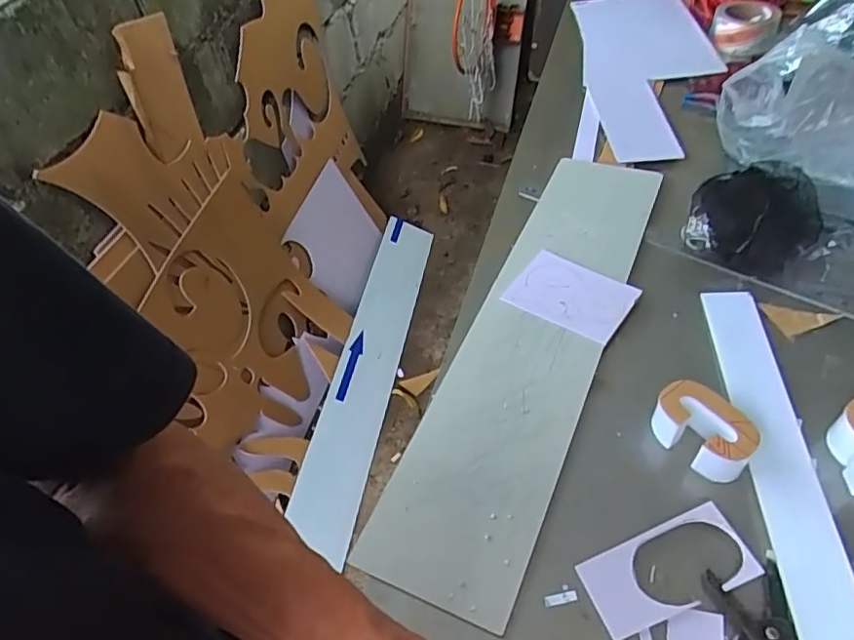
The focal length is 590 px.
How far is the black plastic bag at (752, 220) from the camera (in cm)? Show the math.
Opposite edges: (684, 226), (823, 226)
True size: about 16.3 cm
Size in pixels = 823 - 684 = 139 px
Depth = focal length * true size / size in pixels = 590 * 16.3 / 139 = 69.2 cm
